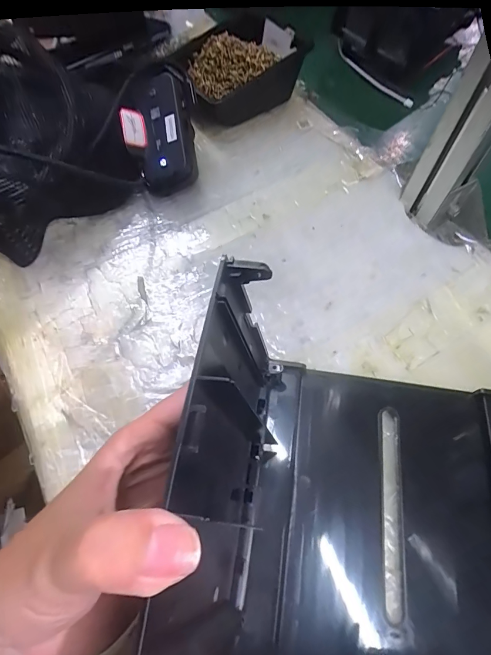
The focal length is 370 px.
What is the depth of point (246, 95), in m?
0.382
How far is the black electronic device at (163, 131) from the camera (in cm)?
35.4
